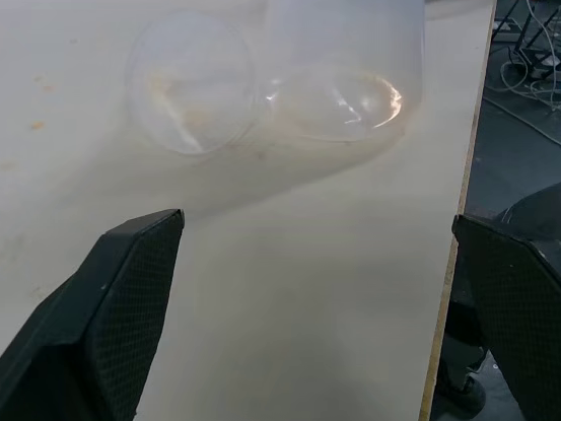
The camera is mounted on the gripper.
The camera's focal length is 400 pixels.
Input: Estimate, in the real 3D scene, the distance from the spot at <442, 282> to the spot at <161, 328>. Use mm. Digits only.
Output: 101
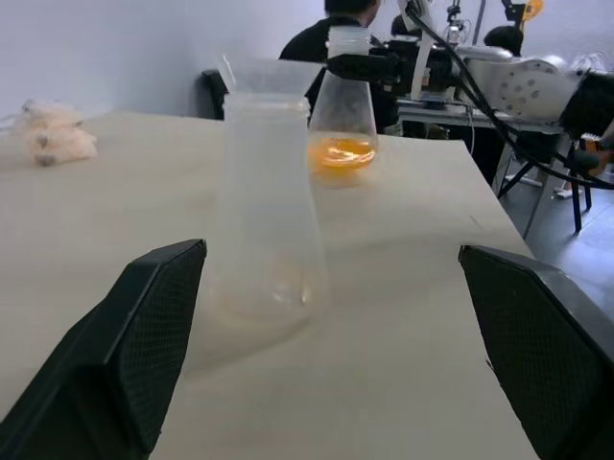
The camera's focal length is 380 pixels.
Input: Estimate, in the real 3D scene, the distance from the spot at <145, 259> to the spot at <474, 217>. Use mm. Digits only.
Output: 404
